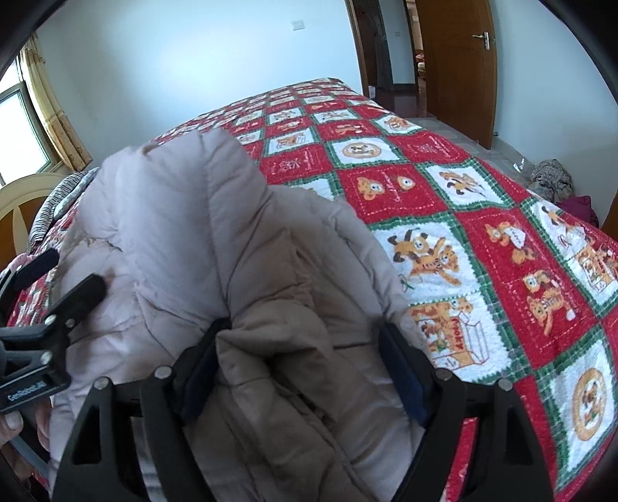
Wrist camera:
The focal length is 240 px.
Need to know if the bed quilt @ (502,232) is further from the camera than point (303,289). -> Yep
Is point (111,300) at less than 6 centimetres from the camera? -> Nope
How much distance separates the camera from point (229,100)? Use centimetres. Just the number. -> 160.5
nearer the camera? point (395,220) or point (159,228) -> point (159,228)
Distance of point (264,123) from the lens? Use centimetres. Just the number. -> 47.8
